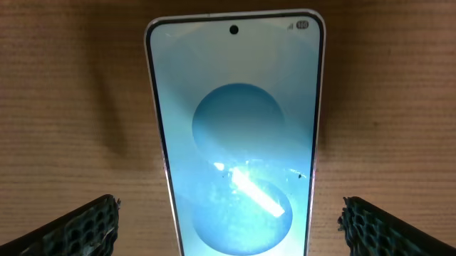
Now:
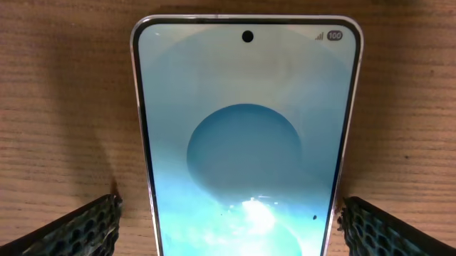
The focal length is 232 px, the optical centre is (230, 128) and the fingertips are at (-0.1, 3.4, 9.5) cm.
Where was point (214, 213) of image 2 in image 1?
[217, 176]
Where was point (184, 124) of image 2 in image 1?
[189, 102]
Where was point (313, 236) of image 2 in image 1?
[300, 192]
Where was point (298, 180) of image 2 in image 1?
[283, 145]
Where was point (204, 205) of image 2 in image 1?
[209, 170]
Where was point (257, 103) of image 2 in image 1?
[245, 82]
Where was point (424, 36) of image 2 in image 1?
[380, 21]
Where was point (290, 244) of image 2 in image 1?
[281, 200]
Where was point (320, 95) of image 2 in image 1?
[294, 74]
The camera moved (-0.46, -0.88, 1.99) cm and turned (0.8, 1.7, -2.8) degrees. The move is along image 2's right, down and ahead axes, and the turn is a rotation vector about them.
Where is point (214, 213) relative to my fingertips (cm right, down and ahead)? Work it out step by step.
Same point in image 1: (217, 176)
Lens distortion: small
Corrected for the turn = (217, 176) rotated by (-0.8, -1.7, 2.8) degrees = (208, 179)
Parallax in y = 179 - 213 = -34 px
Pixels from centre = 179 - 128 = 51 px
Depth = (focal length · move down - pixels from centre · move ahead) / parallax = (232 · (-0.88) - 51 · 1.99) / (-34) = (-204.16 - 101.49) / (-34) = -305.65 / (-34) = 9.0 cm
Right of the camera = (x - centre x) · depth / focal length = (214 - 230) · 9.0 / 232 = -0.6 cm
Down from the camera = (y - centre y) · depth / focal length = (213 - 128) · 9.0 / 232 = 3.3 cm
From the fingertips = (right, down, depth) - fingertips = (-0.6, 3.3, 9.0) - (-0.1, 3.4, 9.5) = (-0.5, -0.1, -0.5) cm
Is that point where the fingertips would close? yes
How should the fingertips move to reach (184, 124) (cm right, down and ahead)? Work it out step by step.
Same point in image 1: (189, 102)
Lens distortion: small
Corrected for the turn = (189, 102) rotated by (-0.8, -1.7, 2.8) degrees = (183, 103)
Parallax in y = 103 - 124 = -21 px
Pixels from centre = 103 - 128 = -25 px
Depth = (focal length · move down - pixels from centre · move ahead) / parallax = (232 · (-0.88) - (-25) · 1.99) / (-21) = (-204.16 - (-49.75)) / (-21) = -154.41 / (-21) = 7.4 cm
Right of the camera = (x - centre x) · depth / focal length = (184 - 230) · 7.4 / 232 = -1.5 cm
Down from the camera = (y - centre y) · depth / focal length = (124 - 128) · 7.4 / 232 = -0.1 cm
From the fingertips = (right, down, depth) - fingertips = (-1.5, -0.1, 7.4) - (-0.1, 3.4, 9.5) = (-1.4, -3.5, -2.1) cm
Is that point where the fingertips would close? no
